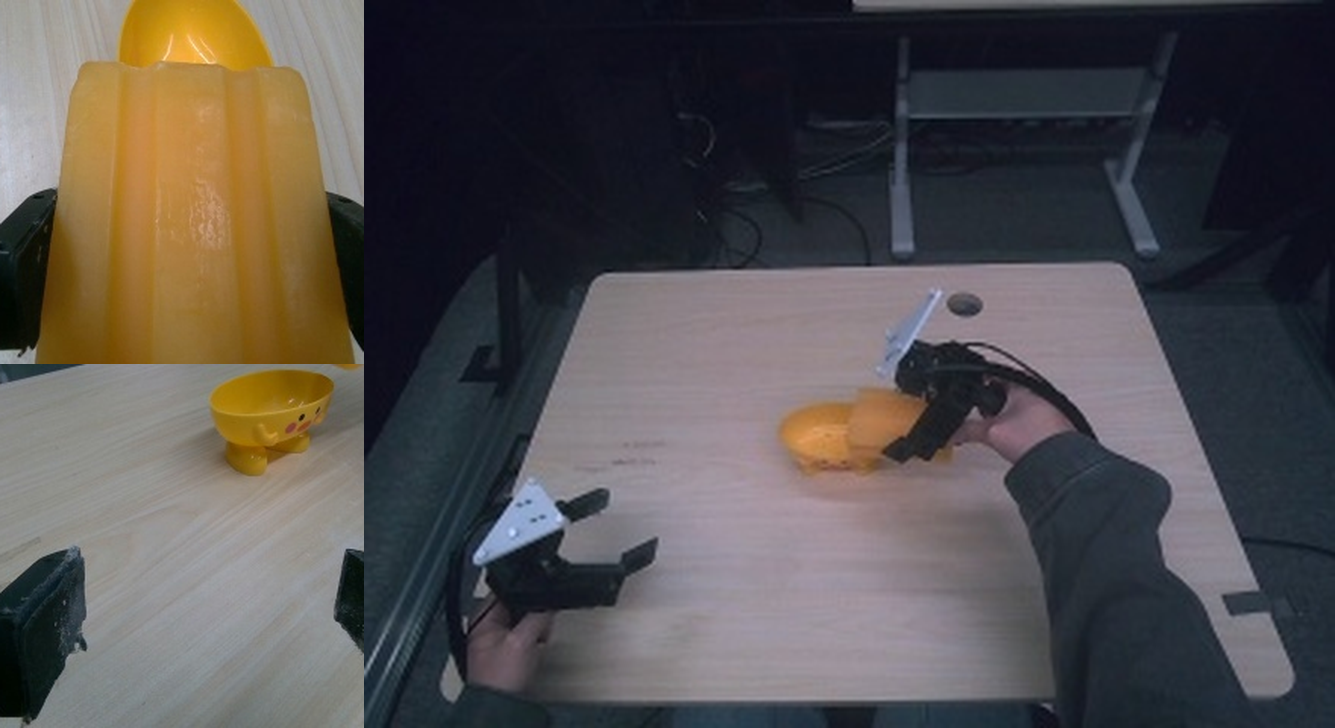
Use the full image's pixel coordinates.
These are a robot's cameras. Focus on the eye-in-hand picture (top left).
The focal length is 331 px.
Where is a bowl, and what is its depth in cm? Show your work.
Position in the image: (195, 35)
Edge pixels: (120, 35), (260, 35)
Span in the image = 260 - 120 = 140 px
Physical span ≈ 7.1 cm
Depth = focal length × physical span / span in the image = 331 × 7.1 / 140 = 16.8 cm
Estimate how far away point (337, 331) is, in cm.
7.2
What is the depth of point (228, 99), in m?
0.087
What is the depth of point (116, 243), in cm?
7.6
